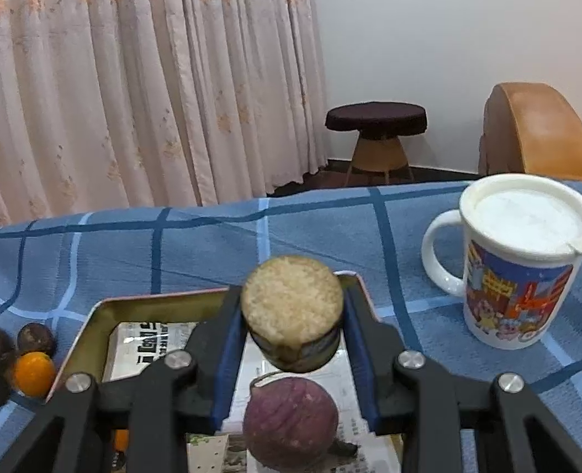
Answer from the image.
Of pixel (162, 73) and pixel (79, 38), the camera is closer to pixel (79, 38).
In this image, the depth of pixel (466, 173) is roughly 2.20 m.
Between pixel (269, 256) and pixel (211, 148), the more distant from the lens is pixel (211, 148).
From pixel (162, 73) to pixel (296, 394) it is 1.39 m.
